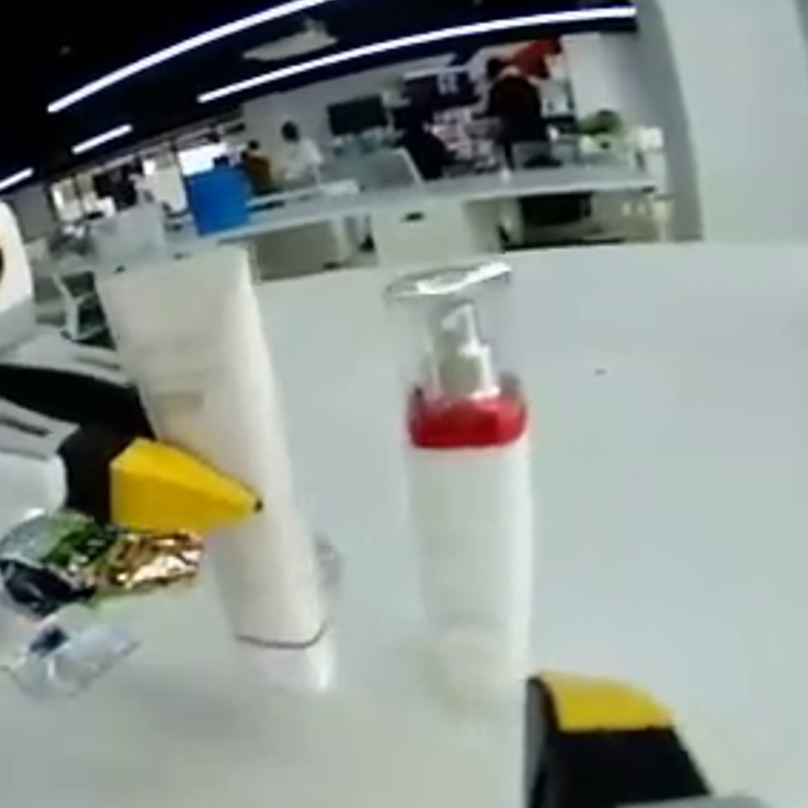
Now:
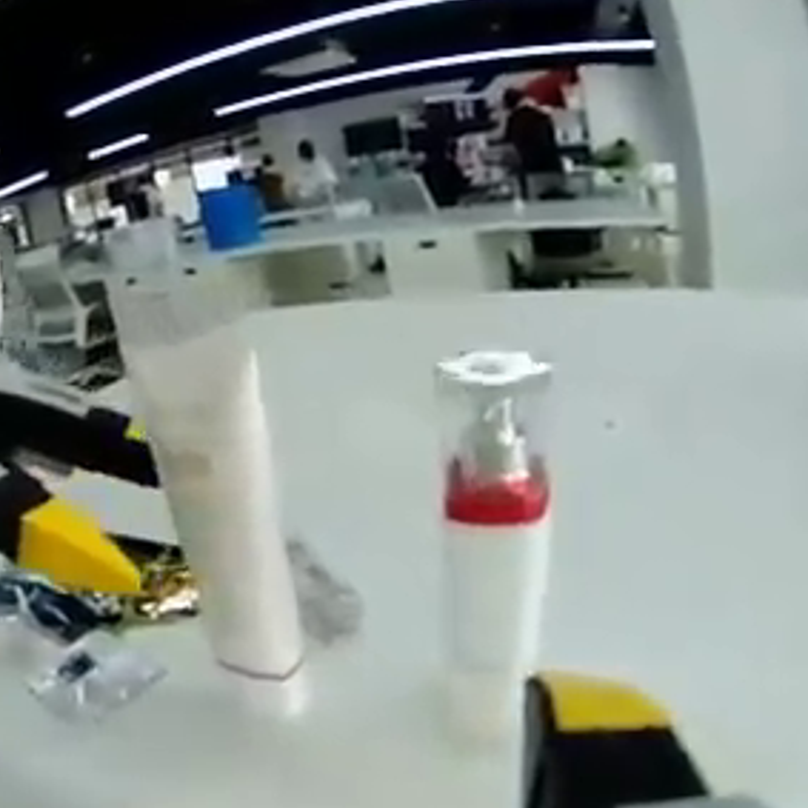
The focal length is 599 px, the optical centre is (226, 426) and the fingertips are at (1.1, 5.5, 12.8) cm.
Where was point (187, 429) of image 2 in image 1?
[175, 363]
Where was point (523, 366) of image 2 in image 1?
[485, 270]
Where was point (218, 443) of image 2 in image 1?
[210, 376]
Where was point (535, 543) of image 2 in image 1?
[512, 469]
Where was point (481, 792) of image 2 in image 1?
[473, 754]
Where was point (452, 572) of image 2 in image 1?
[421, 507]
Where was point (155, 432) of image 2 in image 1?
[141, 372]
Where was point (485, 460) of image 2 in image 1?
[449, 378]
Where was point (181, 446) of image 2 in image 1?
[169, 384]
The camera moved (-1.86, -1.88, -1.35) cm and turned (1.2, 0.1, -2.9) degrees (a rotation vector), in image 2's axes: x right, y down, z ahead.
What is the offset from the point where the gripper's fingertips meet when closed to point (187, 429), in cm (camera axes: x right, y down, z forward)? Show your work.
Match in image 1: (175, 363)
Lens distortion: small
With the camera's turn undone = (175, 363) rotated by (-1.2, -0.1, 2.9) degrees = (177, 373)
Disparity in y = 373 - 429 = -56 px
Pixels from centre = 373 - 426 = -53 px
Depth = (focal length * move down - pixels from centre * move ahead) / disparity = (599 * (-1.88) - (-53) * (-1.35)) / (-56) = (-1126.12 - 71.55) / (-56) = -1197.67 / (-56) = 21.4 cm
Right of the camera = (x - centre x) * depth / focal length = (187 - 226) * 21.4 / 599 = -1.4 cm
Down from the camera = (y - centre y) * depth / focal length = (429 - 426) * 21.4 / 599 = 0.1 cm
Offset = (right, down, depth) - fingertips = (-1.4, 0.1, 21.4) - (1.1, 5.5, 12.8) = (-2.5, -5.4, 8.6) cm
Between the fingers? no
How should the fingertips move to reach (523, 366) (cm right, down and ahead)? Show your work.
Match in image 1: (485, 270)
Lens distortion: too large to triangulate
Depth by eye ≈ 18.2 cm
Right of the camera ≈ 9.9 cm
Down from the camera ≈ -2.0 cm
Offset = (right, down, depth) - fingertips = (9.9, -2.0, 18.2) - (1.1, 5.5, 12.8) = (8.8, -7.5, 5.4) cm
Between the fingers? no
